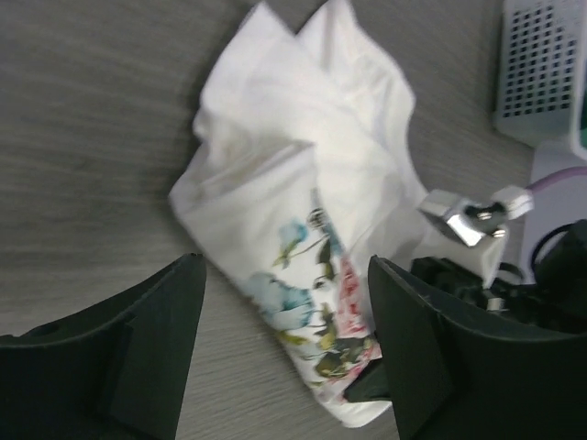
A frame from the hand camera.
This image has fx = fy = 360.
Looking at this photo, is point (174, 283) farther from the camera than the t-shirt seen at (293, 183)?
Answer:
Nope.
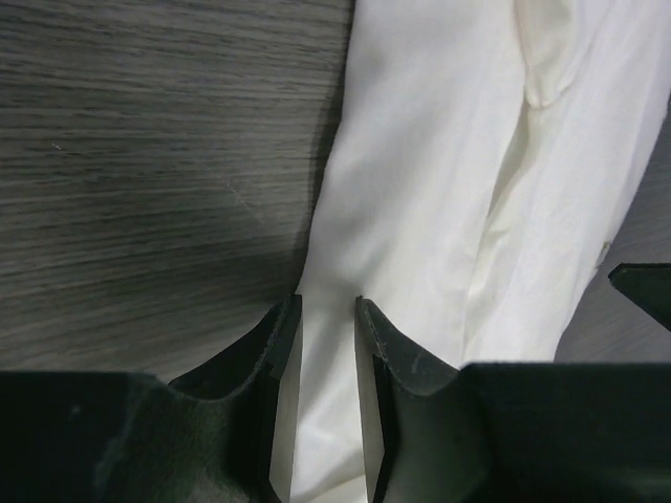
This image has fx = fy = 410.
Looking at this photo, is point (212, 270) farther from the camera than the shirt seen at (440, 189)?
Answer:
Nope.
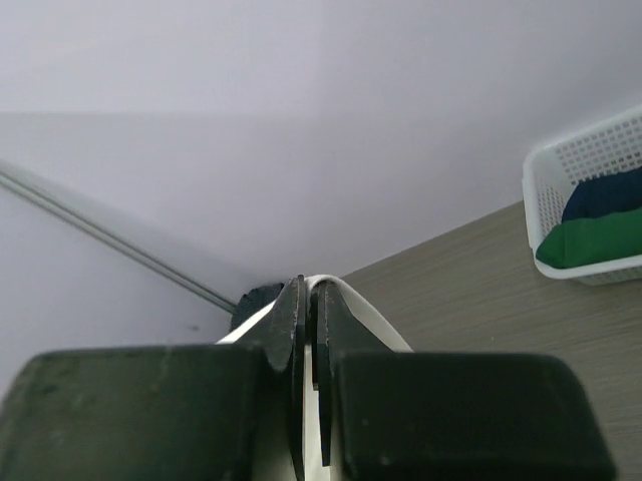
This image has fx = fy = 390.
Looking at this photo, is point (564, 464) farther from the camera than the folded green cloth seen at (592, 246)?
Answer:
Nope.
